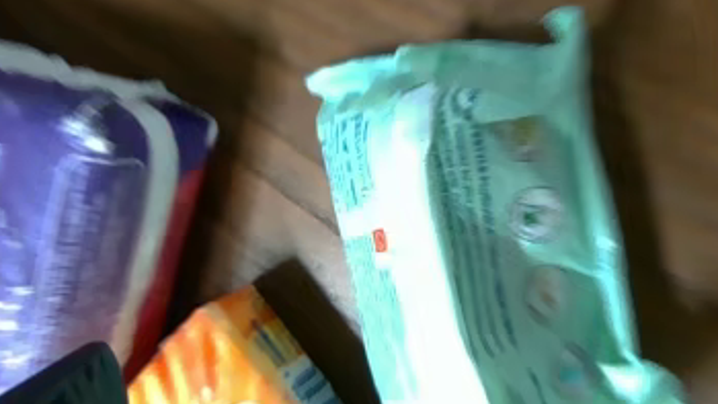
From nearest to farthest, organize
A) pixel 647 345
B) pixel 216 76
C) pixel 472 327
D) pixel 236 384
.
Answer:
pixel 472 327
pixel 647 345
pixel 236 384
pixel 216 76

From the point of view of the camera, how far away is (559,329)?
14.3cm

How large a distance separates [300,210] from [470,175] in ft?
0.233

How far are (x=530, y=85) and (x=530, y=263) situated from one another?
0.129ft

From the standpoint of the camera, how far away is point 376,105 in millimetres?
150

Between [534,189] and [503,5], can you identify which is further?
[503,5]

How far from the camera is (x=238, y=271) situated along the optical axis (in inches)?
8.17

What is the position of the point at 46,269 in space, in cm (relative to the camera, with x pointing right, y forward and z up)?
(-7.2, 16.5, -1.5)

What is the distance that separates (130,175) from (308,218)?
50 mm

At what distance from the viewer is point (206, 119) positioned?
19.6cm

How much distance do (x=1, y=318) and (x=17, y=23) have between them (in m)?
0.115

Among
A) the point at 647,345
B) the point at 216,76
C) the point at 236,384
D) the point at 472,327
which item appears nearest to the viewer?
the point at 472,327

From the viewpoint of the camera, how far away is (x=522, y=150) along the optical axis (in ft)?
0.464

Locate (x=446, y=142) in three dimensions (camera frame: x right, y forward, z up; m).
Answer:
(0.018, 0.137, 0.012)

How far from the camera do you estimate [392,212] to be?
14.2 cm

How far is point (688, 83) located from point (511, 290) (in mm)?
65

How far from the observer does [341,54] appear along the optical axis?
0.603ft

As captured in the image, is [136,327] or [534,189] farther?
[136,327]

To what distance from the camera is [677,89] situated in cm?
14.8

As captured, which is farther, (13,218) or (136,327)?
(136,327)

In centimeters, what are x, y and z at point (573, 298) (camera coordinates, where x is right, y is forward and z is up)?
(4.7, 14.5, -2.1)

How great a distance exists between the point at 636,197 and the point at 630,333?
0.104ft

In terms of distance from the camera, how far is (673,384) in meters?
0.143
